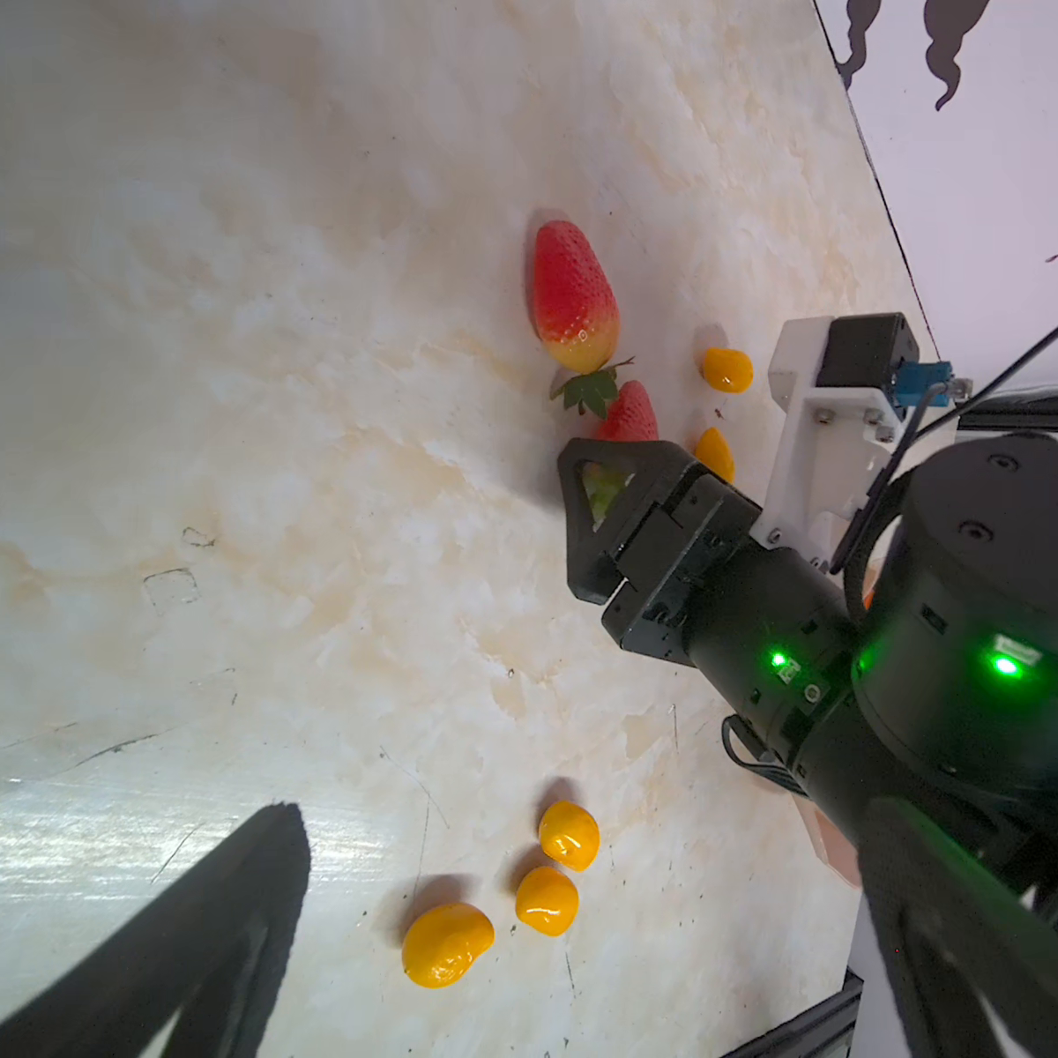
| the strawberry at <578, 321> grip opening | 34 mm |
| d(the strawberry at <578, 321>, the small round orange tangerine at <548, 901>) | 249 mm |
